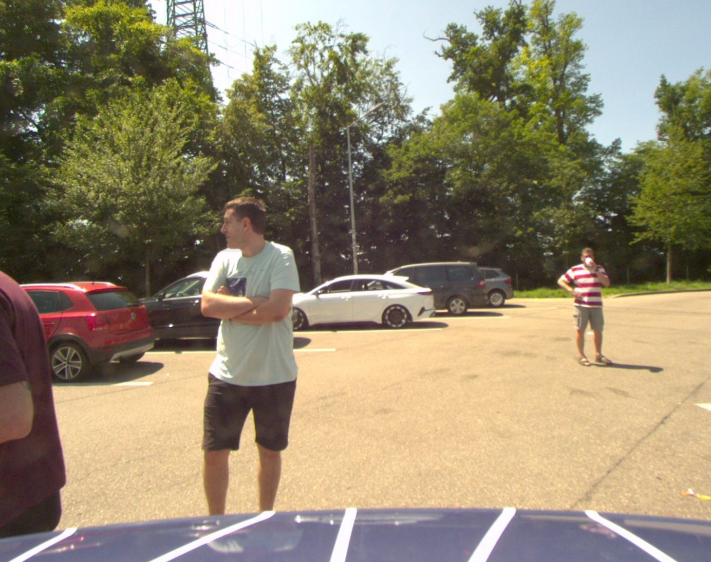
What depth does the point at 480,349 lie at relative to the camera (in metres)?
9.43

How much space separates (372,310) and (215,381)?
9.63 meters

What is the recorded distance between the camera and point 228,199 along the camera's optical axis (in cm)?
2284

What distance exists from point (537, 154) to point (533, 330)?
20746 mm

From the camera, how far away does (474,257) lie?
30454 millimetres

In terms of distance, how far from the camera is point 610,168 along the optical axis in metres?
35.7

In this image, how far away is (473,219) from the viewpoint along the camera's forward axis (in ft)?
92.3

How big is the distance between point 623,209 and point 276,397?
1465 inches

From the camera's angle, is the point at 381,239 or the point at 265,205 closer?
the point at 265,205

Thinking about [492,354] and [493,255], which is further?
[493,255]

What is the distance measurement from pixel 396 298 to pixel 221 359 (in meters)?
9.75

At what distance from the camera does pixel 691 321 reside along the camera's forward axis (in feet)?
41.8

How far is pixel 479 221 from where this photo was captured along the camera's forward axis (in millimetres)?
28239

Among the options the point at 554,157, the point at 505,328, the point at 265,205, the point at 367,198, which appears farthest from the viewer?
the point at 554,157

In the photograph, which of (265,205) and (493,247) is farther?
(493,247)

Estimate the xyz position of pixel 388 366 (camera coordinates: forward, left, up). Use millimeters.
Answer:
(8121, -587, -1469)

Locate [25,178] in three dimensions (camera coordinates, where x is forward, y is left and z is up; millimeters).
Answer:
(21107, 14941, 4670)

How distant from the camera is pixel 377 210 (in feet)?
89.4

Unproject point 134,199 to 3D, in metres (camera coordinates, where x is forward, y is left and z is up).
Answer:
(15.43, 7.29, 2.70)

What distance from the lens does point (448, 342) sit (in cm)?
1033

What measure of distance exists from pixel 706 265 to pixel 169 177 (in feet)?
129

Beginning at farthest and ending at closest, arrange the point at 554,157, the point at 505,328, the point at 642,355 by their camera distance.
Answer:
1. the point at 554,157
2. the point at 505,328
3. the point at 642,355

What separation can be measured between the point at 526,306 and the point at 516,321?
476 cm
